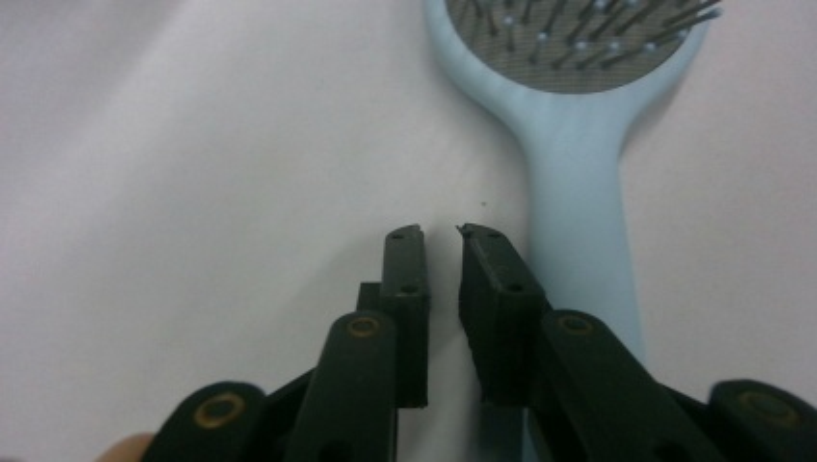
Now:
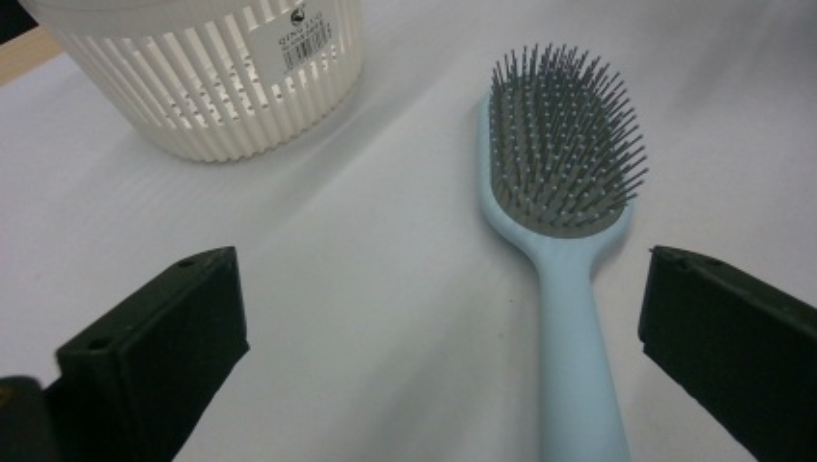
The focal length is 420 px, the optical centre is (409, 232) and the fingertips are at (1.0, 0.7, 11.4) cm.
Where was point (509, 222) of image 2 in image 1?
[477, 67]
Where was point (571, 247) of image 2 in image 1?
[588, 108]
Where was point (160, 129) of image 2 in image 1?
out of view
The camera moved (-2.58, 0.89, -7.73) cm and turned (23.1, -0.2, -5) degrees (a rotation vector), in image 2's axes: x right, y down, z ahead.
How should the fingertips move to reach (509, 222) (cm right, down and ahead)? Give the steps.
Match in image 1: (477, 67)
Lens distortion: small
With the camera's turn undone = (477, 67) rotated by (-23.1, 0.2, 5) degrees = (480, 250)
Parallax in x = 480 − 509 = -29 px
Pixels from centre = 480 − 409 = 71 px
Depth = (focal length × move right − pixels from centre × move ahead) ÷ parallax = (420 × (-2.58) − 71 × (-7.73)) ÷ (-29) = (-1083.6 − (-548.83)) ÷ (-29) = -534.77 ÷ (-29) = 18.4 cm
Right of the camera = (x − centre x) × depth ÷ focal length = (509 − 409) × 18.4 ÷ 420 = 4.4 cm
Down from the camera = (y − centre y) × depth ÷ focal length = (222 − 232) × 18.4 ÷ 420 = -0.4 cm
From the fingertips = (right, down, depth) − fingertips = (4.4, -0.4, 18.4) − (1.0, 0.7, 11.4) = (3.4, -1.1, 7.0) cm
Between the fingers? no
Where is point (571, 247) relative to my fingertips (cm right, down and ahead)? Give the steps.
Match in image 1: (588, 108)
Lens distortion: small
With the camera's turn undone = (588, 108) rotated by (-23.1, 0.2, 5) degrees = (587, 296)
Parallax in y = 296 − 247 = 49 px
Pixels from centre = 296 − 232 = 64 px
Depth = (focal length × move down − pixels from centre × move ahead) ÷ parallax = (420 × 0.89 − 64 × (-7.73)) ÷ 49 = (373.8 − (-494.72)) ÷ 49 = 868.52 ÷ 49 = 17.7 cm
Right of the camera = (x − centre x) × depth ÷ focal length = (571 − 409) × 17.7 ÷ 420 = 6.8 cm
Down from the camera = (y − centre y) × depth ÷ focal length = (247 − 232) × 17.7 ÷ 420 = 0.6 cm
From the fingertips = (right, down, depth) − fingertips = (6.8, 0.6, 17.7) − (1.0, 0.7, 11.4) = (5.8, -0.1, 6.3) cm
Between the fingers? no
